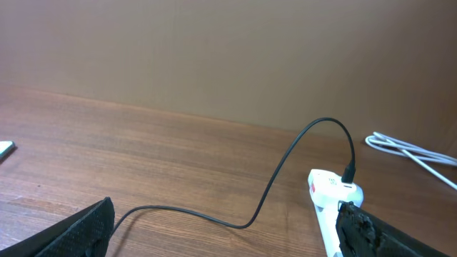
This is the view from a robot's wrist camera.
1. Lateral offset direction of the charger located at (348, 174) relative to the TCP: left or right?
Easy: right.
2. My fingers vs the socket located at (332, 193): how far apart, left to right? Roughly is fine.
147 millimetres to the right or so.
3. From this vantage point, how far off is the charger located at (348, 174)? Roughly is fine.
Its depth is about 333 millimetres.
